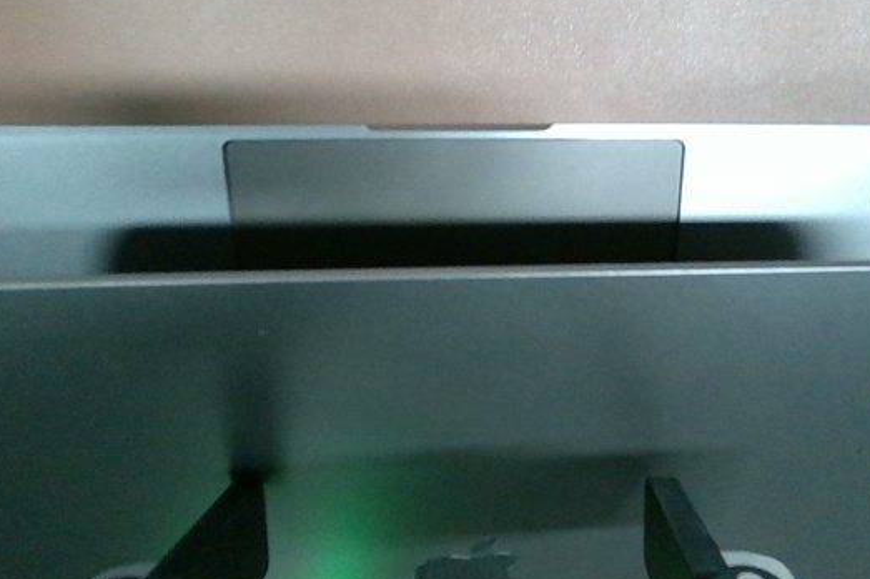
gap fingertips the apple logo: 2.4 centimeters
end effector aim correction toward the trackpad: 0.3 centimeters left; 8.1 centimeters up
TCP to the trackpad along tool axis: 3.7 centimeters
